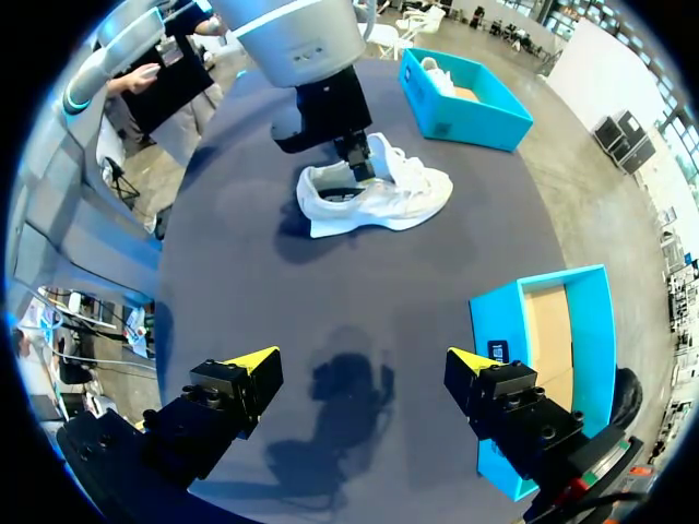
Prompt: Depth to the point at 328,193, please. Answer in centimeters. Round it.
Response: roughly 38 centimeters

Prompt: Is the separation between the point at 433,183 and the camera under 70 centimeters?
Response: yes

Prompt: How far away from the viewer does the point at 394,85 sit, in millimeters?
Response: roughly 585 millimeters

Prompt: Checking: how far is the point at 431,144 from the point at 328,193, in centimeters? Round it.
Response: roughly 31 centimeters

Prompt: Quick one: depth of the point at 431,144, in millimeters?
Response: roughly 497 millimeters

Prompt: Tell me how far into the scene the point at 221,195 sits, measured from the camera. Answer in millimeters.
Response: roughly 421 millimeters

